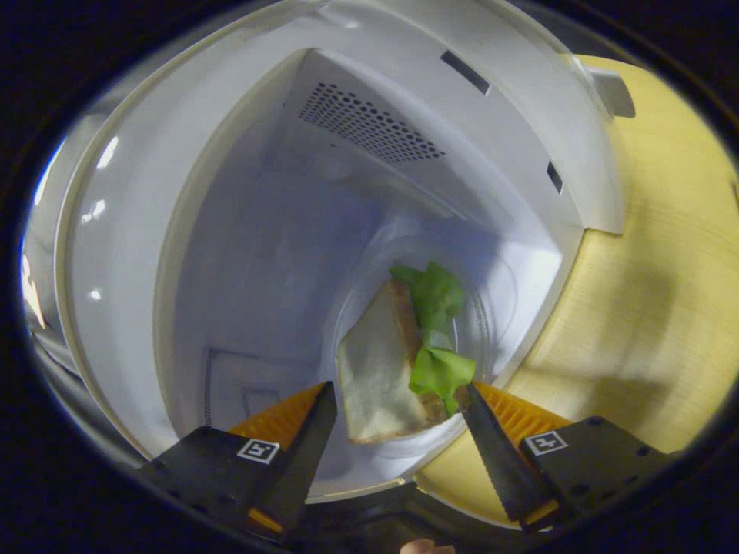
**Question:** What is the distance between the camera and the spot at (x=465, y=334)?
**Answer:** 6.5 inches

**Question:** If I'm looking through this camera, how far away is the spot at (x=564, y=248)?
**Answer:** 4.9 inches

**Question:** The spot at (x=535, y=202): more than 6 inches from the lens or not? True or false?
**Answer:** false

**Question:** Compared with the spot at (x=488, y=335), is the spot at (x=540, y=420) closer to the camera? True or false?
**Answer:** true

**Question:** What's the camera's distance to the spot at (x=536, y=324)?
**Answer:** 5.5 inches

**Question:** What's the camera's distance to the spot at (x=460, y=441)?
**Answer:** 6.9 inches

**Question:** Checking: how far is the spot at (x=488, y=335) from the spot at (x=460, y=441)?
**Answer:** 5.3 inches

